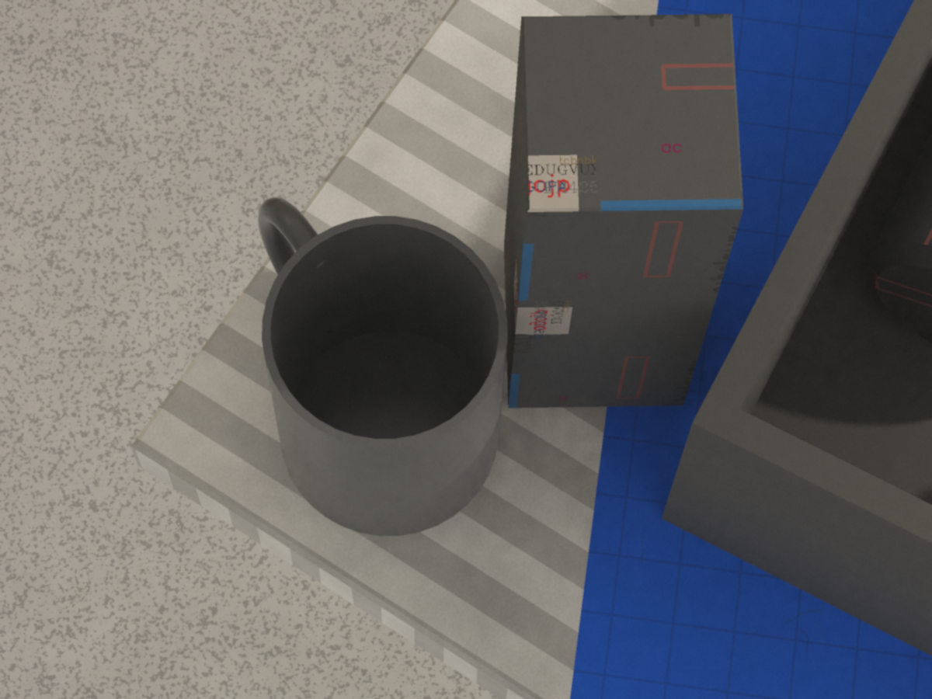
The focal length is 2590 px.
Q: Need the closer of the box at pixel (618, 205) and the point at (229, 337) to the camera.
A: the box at pixel (618, 205)
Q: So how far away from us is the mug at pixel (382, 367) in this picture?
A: 0.988 m
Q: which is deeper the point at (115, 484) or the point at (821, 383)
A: the point at (115, 484)
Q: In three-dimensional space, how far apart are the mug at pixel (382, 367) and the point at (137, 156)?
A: 0.912 m
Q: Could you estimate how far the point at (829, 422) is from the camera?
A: 0.985 m
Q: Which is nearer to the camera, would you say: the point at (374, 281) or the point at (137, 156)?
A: the point at (374, 281)
